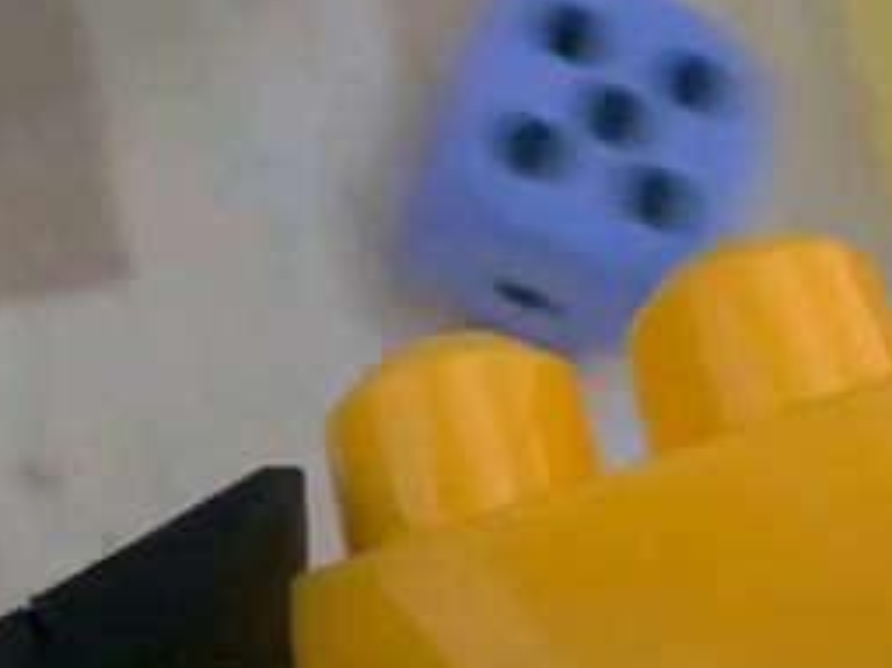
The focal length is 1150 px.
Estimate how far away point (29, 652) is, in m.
0.069
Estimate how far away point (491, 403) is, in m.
0.091
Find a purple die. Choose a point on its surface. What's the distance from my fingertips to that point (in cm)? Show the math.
Where the fingertips would meet: pixel (661, 518), depth ~ 10.9 cm
Purple die: pixel (599, 134), depth ~ 27.8 cm
Forward = object depth - fingertip depth = 27.8 - 10.9 = 16.9 cm
Right of the fingertips ~ 0.1 cm
Down from the fingertips ~ -6.4 cm
Distance = sqrt(forward**2 + right**2 + down**2) = sqrt(16.9**2 + 0.1**2 + (-6.4)**2) = 18.1 cm
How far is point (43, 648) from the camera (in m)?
0.069
